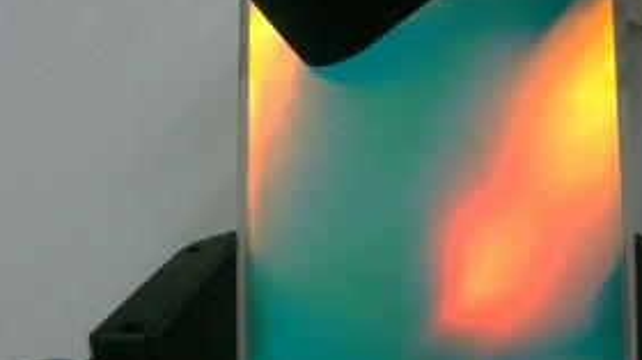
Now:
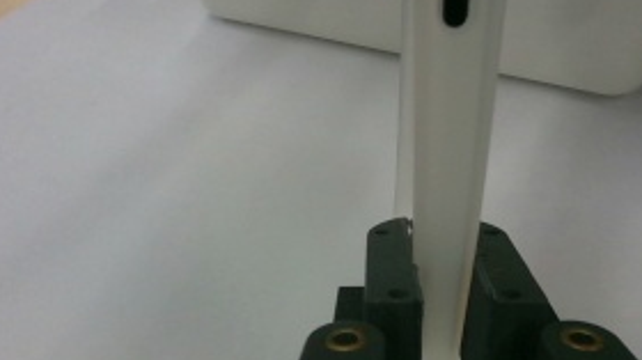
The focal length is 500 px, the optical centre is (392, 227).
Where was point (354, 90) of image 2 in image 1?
hidden
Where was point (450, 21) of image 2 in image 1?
moved
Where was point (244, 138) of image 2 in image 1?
hidden
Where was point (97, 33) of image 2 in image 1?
out of view
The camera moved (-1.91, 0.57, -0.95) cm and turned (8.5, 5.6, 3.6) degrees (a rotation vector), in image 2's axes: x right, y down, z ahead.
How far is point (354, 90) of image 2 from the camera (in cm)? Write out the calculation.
In image 1: hidden, so can't triangulate
Estimated depth ≈ 27.3 cm
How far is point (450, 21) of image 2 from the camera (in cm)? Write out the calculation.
In image 1: it moved, so can't triangulate
Estimated depth ≈ 6.3 cm
